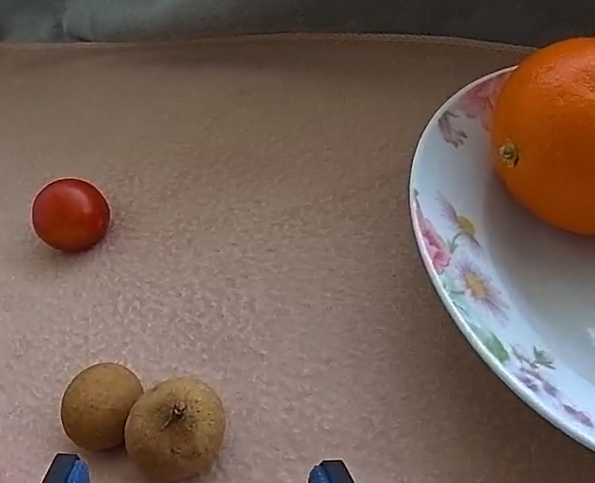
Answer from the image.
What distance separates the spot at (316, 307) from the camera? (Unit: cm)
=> 18
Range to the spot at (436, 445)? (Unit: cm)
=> 14
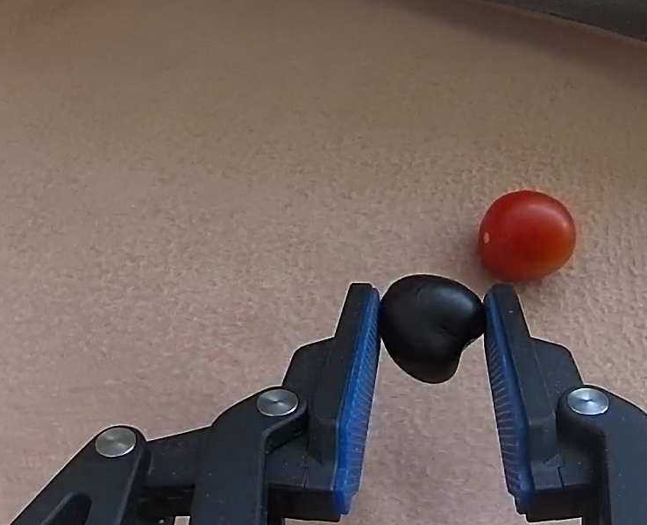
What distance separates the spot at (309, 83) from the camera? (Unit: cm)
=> 21
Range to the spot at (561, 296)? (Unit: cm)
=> 17
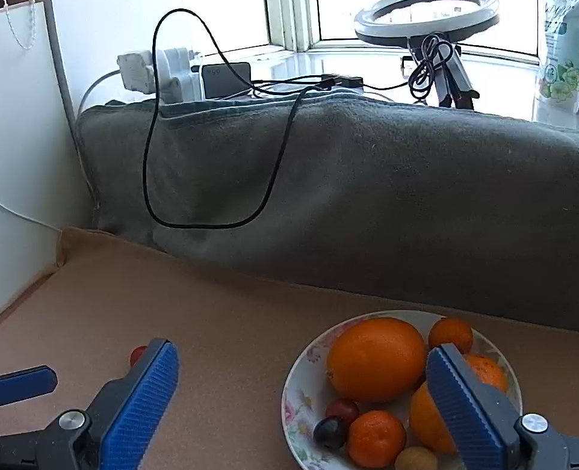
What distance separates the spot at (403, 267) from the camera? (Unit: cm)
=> 31
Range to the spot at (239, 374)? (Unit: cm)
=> 31
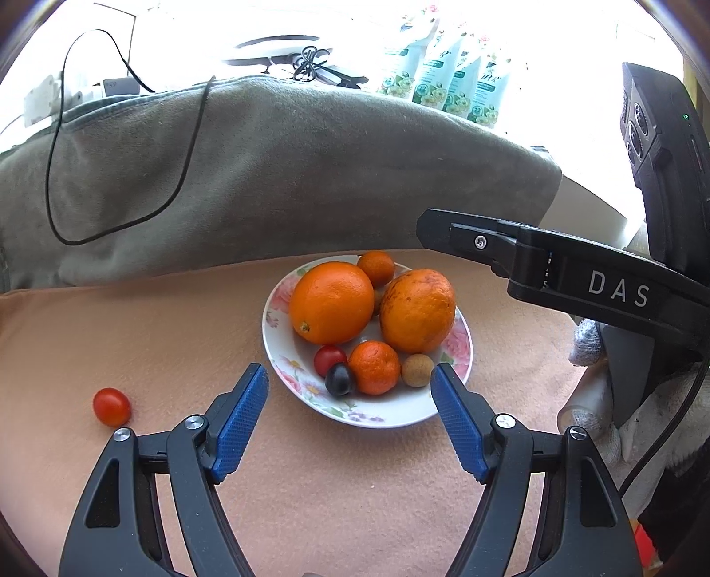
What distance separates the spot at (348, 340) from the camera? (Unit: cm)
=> 21
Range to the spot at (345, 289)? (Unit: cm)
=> 20
